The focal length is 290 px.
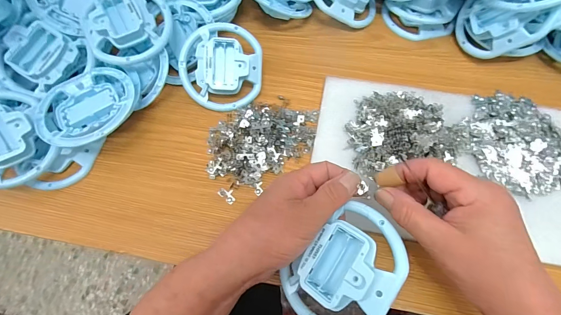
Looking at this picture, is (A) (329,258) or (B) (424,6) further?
(B) (424,6)

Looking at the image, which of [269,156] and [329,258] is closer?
[329,258]

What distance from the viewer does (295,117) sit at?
0.350m

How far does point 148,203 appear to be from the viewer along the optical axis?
31.7 centimetres

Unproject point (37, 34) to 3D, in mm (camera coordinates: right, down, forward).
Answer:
(-276, -140, 322)

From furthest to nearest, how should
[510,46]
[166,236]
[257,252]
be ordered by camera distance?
[510,46]
[166,236]
[257,252]

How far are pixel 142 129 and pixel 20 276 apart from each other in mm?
1174

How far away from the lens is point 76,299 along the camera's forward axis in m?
0.991

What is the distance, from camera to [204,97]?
13.79 inches

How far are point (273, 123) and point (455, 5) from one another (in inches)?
11.95

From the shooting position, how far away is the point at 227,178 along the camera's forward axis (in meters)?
0.322

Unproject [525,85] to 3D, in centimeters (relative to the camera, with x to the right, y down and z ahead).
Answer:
(32.6, -9.6, 39.0)

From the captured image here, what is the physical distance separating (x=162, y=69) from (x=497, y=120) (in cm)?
39.7

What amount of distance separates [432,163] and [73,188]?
0.374 m

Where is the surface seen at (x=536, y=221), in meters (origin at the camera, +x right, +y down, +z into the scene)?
(0.268, 0.068, 0.306)

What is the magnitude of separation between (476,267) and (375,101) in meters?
0.211

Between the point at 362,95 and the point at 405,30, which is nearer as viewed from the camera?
the point at 362,95

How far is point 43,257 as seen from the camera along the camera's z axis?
1079 millimetres

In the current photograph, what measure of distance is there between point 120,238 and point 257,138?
0.600 ft

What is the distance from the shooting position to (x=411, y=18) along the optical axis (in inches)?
16.01

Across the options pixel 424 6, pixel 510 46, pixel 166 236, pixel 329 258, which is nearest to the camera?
pixel 329 258

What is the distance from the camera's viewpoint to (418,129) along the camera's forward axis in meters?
0.320

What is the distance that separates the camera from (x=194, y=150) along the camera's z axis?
1.124 ft
